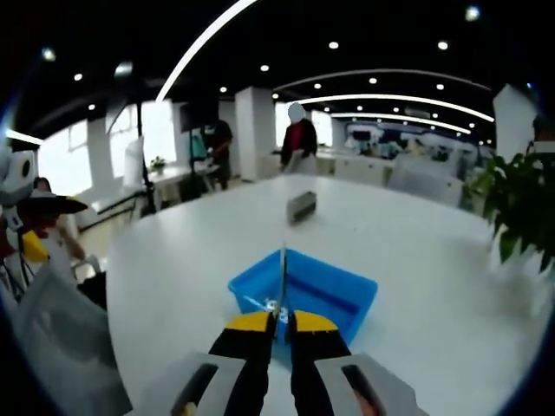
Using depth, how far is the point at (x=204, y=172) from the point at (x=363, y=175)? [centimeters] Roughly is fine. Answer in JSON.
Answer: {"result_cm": 214}
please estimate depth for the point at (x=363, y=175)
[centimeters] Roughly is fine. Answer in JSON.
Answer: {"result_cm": 238}
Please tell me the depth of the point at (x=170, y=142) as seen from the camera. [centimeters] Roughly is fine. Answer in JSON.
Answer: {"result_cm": 326}
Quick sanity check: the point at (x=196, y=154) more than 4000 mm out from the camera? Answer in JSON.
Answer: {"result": false}
